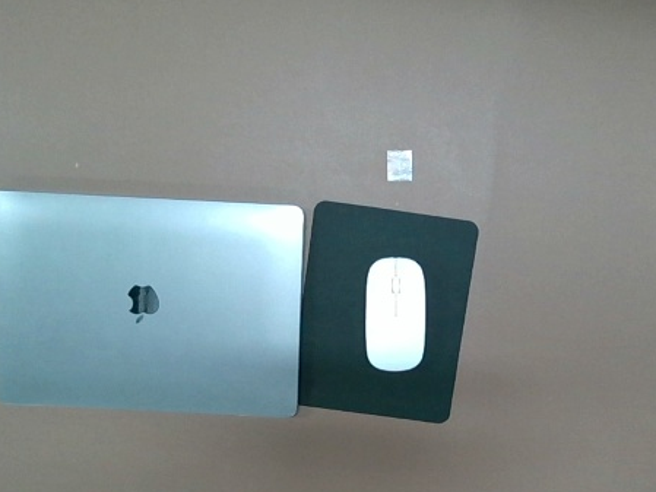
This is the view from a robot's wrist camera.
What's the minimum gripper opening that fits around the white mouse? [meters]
~0.058 metres
